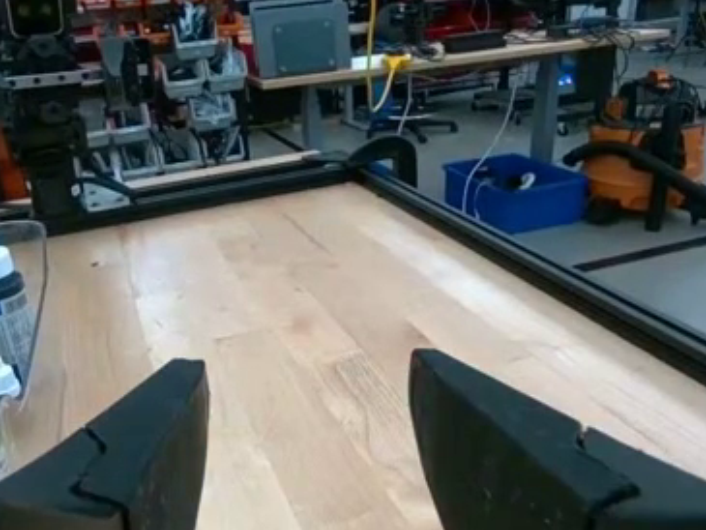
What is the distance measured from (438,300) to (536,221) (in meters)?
2.66

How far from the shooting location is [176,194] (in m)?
0.74

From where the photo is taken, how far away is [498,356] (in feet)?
1.40

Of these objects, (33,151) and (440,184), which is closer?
(33,151)

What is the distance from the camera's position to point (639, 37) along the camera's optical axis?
3217 mm

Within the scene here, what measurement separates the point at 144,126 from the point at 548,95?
2.02 meters

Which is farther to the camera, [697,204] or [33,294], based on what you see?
[697,204]

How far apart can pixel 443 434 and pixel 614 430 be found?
0.30m

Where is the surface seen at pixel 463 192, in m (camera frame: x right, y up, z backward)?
(0.539, 0.366, -3.273)

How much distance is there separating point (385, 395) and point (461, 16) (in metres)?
4.56

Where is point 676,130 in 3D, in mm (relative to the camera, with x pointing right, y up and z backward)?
(1386, 586, -2962)

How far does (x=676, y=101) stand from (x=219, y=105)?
6.508 feet

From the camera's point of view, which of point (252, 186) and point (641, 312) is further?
point (252, 186)

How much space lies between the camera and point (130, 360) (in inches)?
16.94

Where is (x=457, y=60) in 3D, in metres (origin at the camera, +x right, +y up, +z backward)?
(0.440, 0.887, -2.809)

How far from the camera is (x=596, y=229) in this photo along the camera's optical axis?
3024 mm

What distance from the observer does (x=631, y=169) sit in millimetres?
3037

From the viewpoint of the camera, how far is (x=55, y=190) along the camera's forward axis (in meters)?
0.67

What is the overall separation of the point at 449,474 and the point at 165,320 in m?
0.43

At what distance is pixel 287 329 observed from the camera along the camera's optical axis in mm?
467

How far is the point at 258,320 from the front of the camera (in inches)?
19.07

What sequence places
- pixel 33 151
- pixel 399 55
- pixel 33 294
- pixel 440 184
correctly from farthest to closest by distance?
1. pixel 440 184
2. pixel 399 55
3. pixel 33 151
4. pixel 33 294

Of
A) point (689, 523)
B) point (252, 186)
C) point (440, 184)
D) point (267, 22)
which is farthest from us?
point (440, 184)
